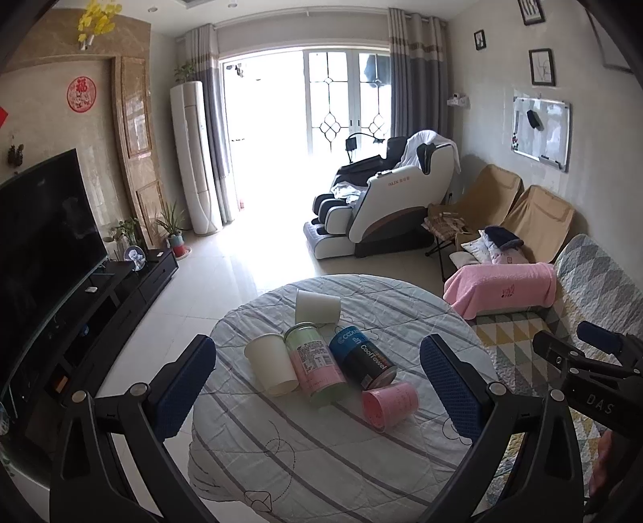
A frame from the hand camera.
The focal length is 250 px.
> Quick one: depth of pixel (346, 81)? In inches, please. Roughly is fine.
It's roughly 88 in from the lens.
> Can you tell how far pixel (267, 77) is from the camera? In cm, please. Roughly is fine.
About 244 cm.
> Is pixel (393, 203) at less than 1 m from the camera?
no
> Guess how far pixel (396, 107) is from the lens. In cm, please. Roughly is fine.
It's about 212 cm away.
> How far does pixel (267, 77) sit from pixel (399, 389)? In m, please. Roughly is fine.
approx 3.41 m
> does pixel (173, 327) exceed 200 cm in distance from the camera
no
